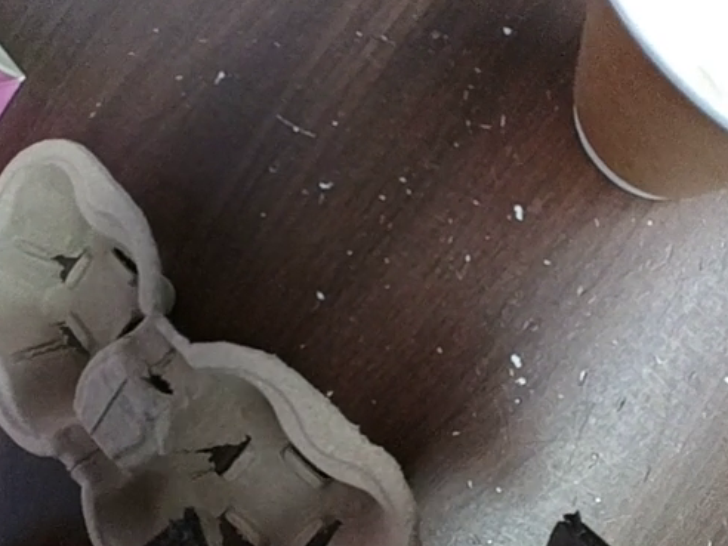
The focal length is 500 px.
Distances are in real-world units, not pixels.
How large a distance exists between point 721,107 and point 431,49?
12.5 centimetres

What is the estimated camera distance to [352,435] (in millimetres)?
127

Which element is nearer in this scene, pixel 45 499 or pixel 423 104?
pixel 423 104

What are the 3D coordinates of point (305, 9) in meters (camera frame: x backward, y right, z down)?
(-0.187, -0.025, -0.110)

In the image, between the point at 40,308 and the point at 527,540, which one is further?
the point at 40,308

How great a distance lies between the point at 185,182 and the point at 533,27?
15.0 centimetres

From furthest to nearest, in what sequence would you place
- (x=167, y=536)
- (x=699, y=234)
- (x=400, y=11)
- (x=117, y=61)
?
(x=117, y=61), (x=400, y=11), (x=699, y=234), (x=167, y=536)

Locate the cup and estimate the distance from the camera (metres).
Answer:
(699, 74), 0.071 metres

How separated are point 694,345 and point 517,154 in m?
0.09

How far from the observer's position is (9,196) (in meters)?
0.16

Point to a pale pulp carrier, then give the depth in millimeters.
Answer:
(181, 429), 145 millimeters

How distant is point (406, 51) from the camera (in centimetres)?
17.7

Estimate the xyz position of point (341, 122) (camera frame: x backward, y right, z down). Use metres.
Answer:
(-0.179, -0.009, -0.056)

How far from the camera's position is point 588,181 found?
160 millimetres

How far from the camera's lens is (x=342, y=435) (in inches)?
4.98

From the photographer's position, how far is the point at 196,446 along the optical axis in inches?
6.14

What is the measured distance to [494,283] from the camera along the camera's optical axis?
0.16 meters

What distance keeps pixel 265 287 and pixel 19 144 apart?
0.17 meters

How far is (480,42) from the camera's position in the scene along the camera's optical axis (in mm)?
172
